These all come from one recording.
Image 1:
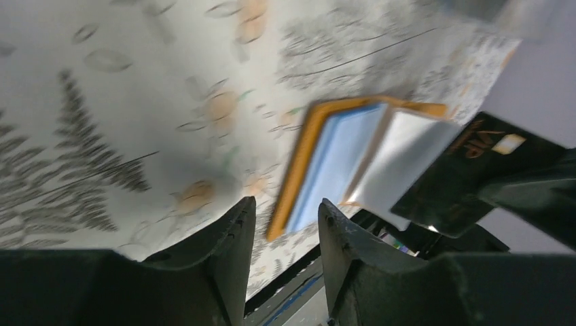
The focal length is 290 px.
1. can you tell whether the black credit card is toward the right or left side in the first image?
right
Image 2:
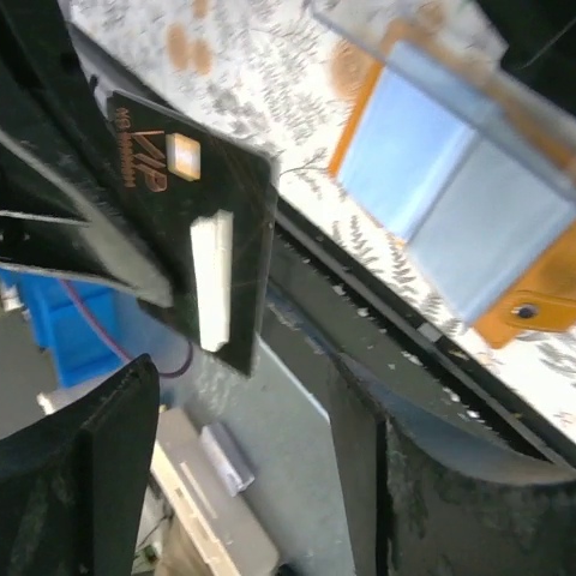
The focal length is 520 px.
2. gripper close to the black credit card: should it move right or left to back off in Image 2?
right
